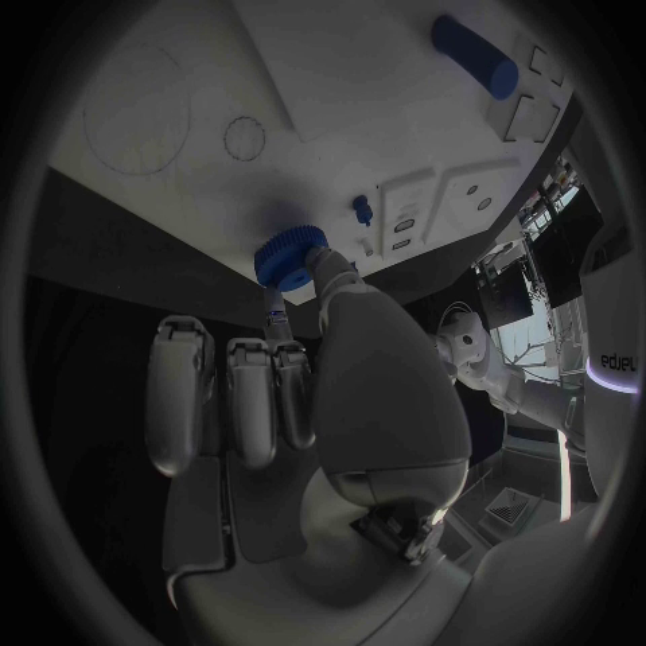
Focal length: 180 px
Camera-to-spot at pixel [298, 198] range (m)?
Its depth is about 0.126 m.
What's the z-distance of the spot at pixel [318, 189] from the camera (m)?
0.122 m.
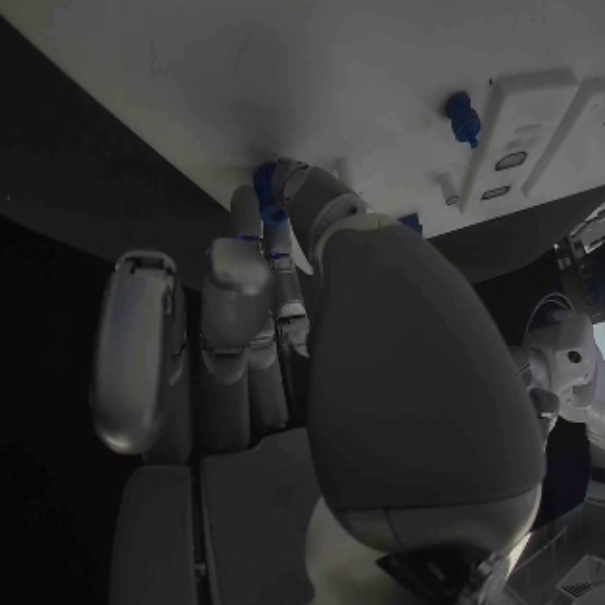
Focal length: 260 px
Camera-to-spot at pixel [398, 193] range (m)?
Its depth is about 0.162 m.
What's the z-distance of the spot at pixel [225, 98] from the camera (m)?
0.086 m.
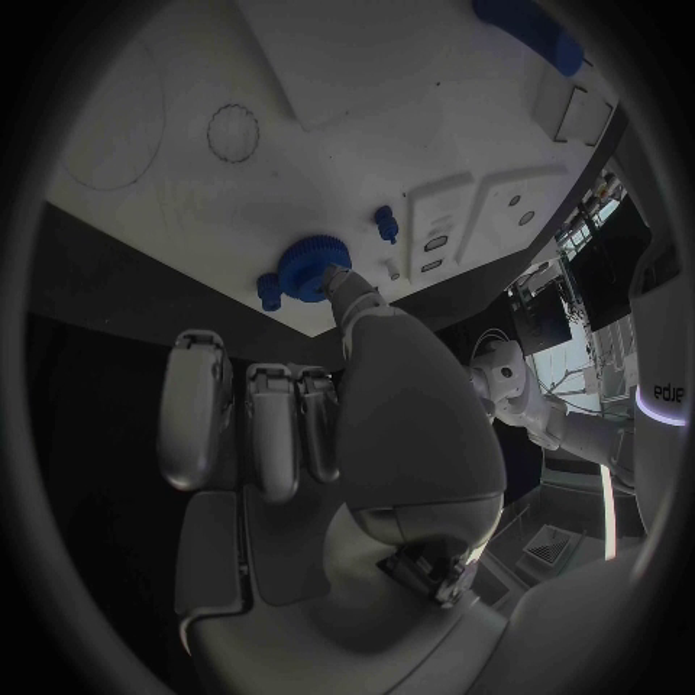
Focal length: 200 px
Camera-to-round blue gear at [309, 264] range (m)?
Its depth is about 0.134 m.
What's the z-distance of the spot at pixel [491, 216] from the camera (m)?
0.135 m.
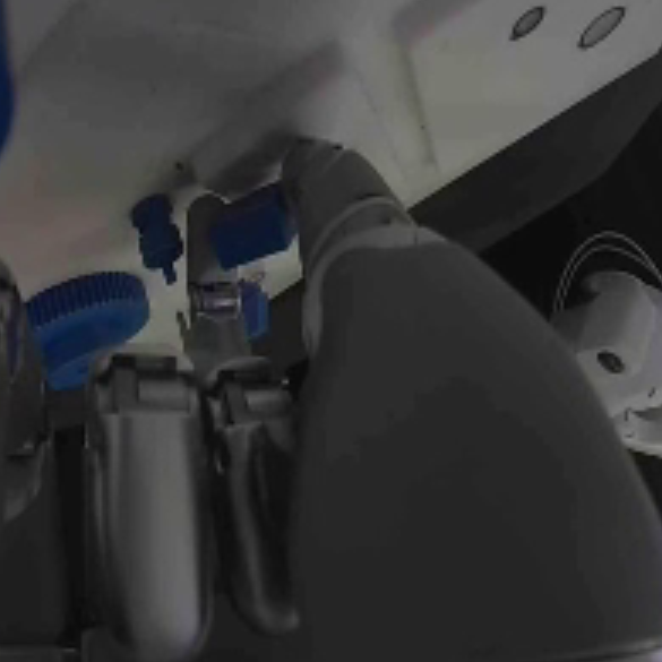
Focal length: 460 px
Camera-to-spot at pixel [151, 205] range (m)?
Its depth is about 0.131 m.
What's the z-distance of the spot at pixel [531, 154] from the camera (m)?
0.301 m.
